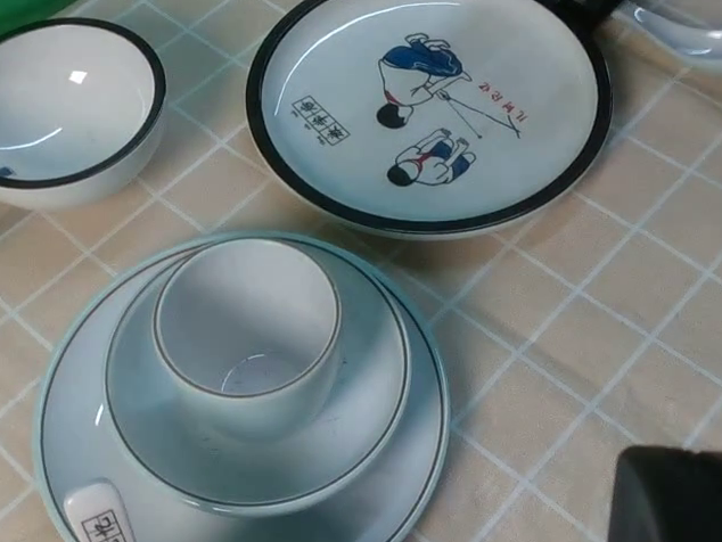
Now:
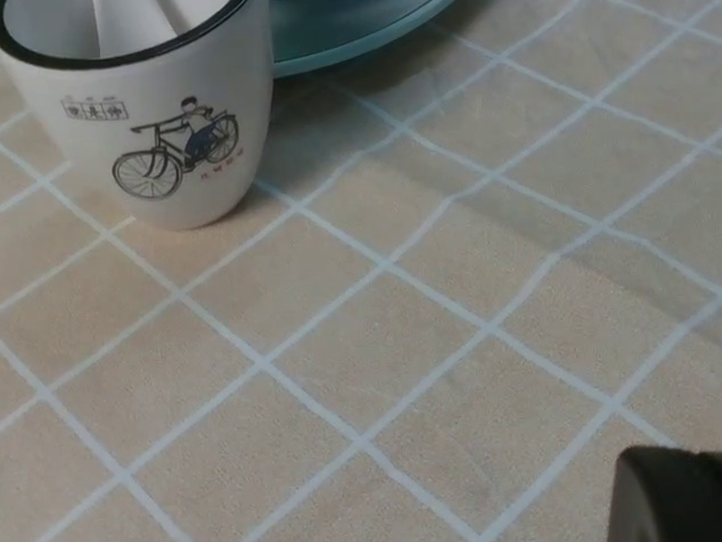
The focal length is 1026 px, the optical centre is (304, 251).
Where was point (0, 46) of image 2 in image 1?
out of view
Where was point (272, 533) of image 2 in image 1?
out of view
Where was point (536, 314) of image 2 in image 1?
out of view
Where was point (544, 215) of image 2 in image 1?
out of view
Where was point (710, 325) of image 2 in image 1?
out of view
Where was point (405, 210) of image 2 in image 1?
out of view
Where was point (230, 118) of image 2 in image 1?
out of view
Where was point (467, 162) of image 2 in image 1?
out of view
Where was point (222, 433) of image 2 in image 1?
out of view
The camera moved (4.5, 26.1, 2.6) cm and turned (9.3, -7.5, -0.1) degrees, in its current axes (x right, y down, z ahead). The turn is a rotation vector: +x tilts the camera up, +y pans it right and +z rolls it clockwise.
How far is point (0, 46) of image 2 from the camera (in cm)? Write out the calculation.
In image 1: out of view, so can't triangulate
Estimated depth ~ 27.0 cm
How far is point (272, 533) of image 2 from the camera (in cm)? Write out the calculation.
In image 1: out of view, so can't triangulate
Estimated depth ~ 24.3 cm
